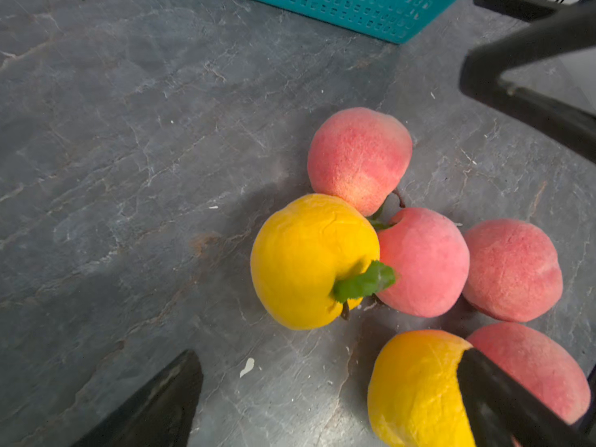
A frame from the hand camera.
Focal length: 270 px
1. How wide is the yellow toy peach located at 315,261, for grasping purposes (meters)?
0.075 m
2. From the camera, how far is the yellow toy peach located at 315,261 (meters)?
The yellow toy peach located at 315,261 sits about 0.143 m away.
